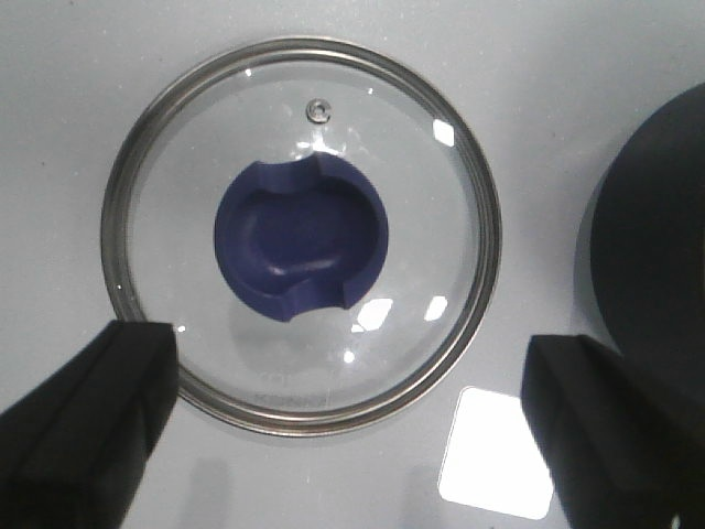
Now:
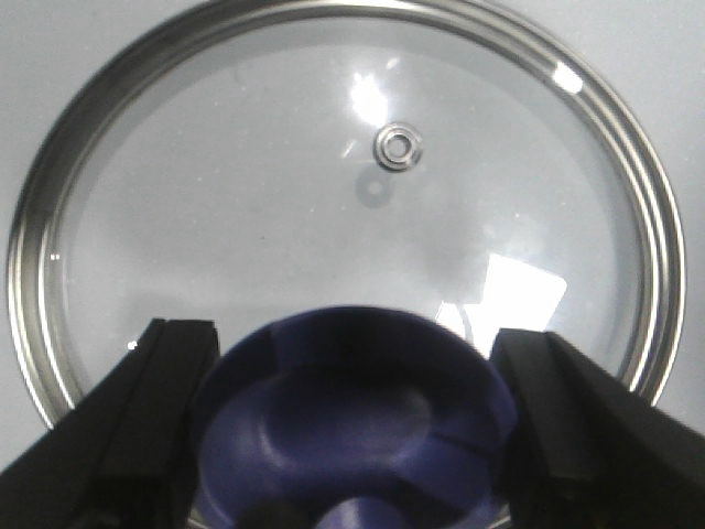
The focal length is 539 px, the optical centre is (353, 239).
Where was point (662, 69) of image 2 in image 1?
[459, 77]
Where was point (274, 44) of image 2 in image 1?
[252, 80]
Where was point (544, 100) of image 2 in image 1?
[400, 98]
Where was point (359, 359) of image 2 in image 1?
[301, 181]
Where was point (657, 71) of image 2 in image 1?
[456, 78]
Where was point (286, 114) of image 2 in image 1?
[260, 116]
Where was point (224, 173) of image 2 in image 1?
[226, 152]
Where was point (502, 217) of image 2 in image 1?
[390, 165]
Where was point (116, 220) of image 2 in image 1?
[162, 186]
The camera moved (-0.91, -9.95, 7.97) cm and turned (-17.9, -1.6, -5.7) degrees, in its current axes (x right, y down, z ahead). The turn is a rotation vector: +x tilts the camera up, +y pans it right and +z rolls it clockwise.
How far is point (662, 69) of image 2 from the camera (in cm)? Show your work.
Same point in image 1: (459, 77)
Lens distortion: small
Without the rotation = (459, 77) rotated by (17.9, 1.6, 5.7) degrees = (521, -120)
Disparity in y = -120 − 69 = -189 px
Pixels from centre = -120 − 239 = -359 px
Depth = (focal length × move down − pixels from centre × move ahead) / disparity = (539 × (-9.95) − (-359) × 7.97) / (-189) = (-5363.05 − (-2861.23)) / (-189) = -2501.82 / (-189) = 13.2 cm
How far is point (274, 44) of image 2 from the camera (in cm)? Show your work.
Same point in image 1: (252, 80)
Lens distortion: small
Without the rotation = (252, 80) rotated by (17.9, 1.6, 5.7) degrees = (281, -138)
Disparity in y = -138 − 44 = -182 px
Pixels from centre = -138 − 239 = -377 px
Depth = (focal length × move down − pixels from centre × move ahead) / disparity = (539 × (-9.95) − (-377) × 7.97) / (-182) = (-5363.05 − (-3004.69)) / (-182) = -2358.36 / (-182) = 13.0 cm
